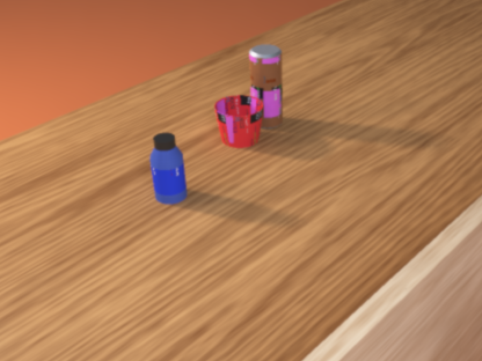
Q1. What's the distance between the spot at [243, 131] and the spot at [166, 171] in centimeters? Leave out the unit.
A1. 18.8

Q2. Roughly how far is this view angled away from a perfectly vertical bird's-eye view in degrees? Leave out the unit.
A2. 58

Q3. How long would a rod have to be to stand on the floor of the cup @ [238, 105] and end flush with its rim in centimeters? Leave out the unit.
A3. 5.8

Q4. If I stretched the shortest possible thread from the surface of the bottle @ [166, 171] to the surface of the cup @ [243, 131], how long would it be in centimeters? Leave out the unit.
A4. 13.1

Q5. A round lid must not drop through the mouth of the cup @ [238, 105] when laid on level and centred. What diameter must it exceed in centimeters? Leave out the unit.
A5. 7.6

